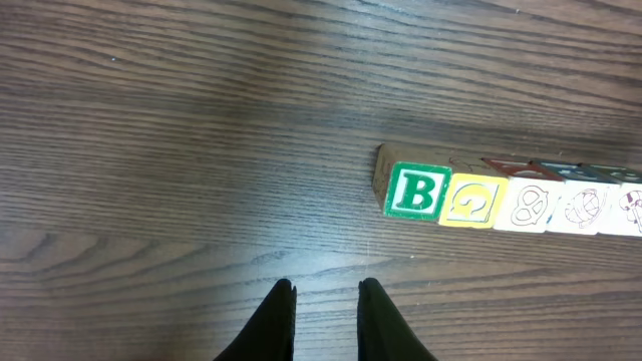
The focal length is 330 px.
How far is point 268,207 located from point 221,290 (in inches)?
2.81

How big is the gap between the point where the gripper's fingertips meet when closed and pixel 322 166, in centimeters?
10.0

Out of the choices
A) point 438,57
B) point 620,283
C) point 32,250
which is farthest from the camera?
point 620,283

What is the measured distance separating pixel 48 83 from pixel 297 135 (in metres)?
0.128

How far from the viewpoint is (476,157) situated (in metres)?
0.188

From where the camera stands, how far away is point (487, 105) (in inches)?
6.94

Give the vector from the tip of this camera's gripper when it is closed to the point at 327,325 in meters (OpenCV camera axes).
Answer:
(0.005, 0.070, 0.138)

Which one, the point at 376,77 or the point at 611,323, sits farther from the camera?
the point at 611,323

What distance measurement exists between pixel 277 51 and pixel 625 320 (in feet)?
1.026

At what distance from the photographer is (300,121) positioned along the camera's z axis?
0.176 metres

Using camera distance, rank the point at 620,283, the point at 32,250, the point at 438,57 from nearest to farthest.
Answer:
1. the point at 438,57
2. the point at 32,250
3. the point at 620,283

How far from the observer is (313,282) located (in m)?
0.218

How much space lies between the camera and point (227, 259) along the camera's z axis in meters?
0.208

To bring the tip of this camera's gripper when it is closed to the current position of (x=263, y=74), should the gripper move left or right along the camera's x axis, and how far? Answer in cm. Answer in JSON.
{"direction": "left", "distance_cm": 2.9}

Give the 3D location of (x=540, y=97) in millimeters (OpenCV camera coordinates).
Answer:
(118, -45, 176)

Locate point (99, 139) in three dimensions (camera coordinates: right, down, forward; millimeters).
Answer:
(-121, -22, 175)

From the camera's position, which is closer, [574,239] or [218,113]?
[218,113]

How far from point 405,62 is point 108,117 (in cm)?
15.8

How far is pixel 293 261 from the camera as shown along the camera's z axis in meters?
0.211

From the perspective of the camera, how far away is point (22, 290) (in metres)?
0.212

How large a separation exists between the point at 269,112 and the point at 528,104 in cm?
14.1

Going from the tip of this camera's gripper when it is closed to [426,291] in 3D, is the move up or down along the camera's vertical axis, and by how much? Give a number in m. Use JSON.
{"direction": "down", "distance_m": 0.042}

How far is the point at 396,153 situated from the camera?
16.6 centimetres

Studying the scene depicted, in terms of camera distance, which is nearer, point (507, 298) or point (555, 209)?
point (555, 209)

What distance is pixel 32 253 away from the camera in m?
0.201

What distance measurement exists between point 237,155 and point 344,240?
0.084m

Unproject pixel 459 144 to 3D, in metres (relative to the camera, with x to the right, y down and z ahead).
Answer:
(0.078, -0.021, 0.184)
